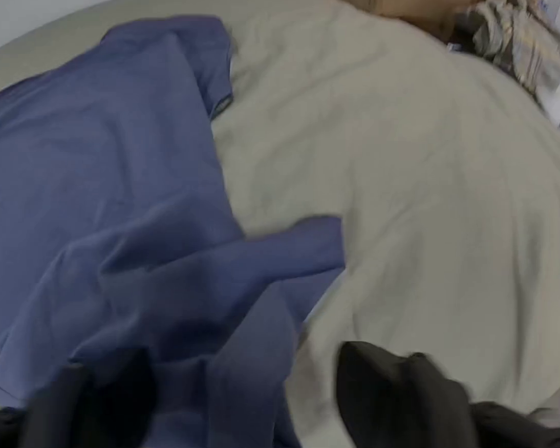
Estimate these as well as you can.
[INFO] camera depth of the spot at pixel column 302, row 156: 21.5 centimetres
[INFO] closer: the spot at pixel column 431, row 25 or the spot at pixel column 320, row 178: the spot at pixel column 320, row 178
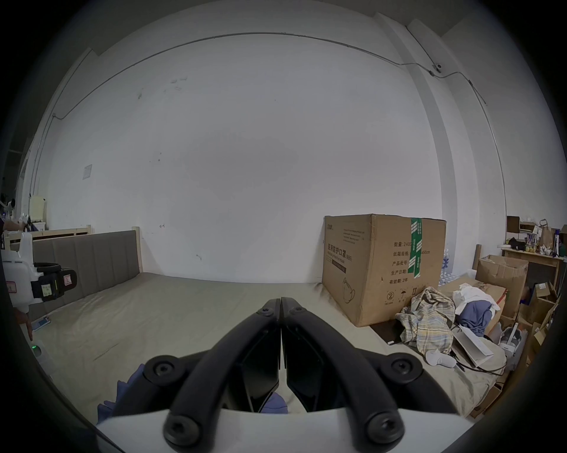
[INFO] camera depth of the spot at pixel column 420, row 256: 60.9 centimetres
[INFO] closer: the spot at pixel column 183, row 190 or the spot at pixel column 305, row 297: the spot at pixel column 305, row 297
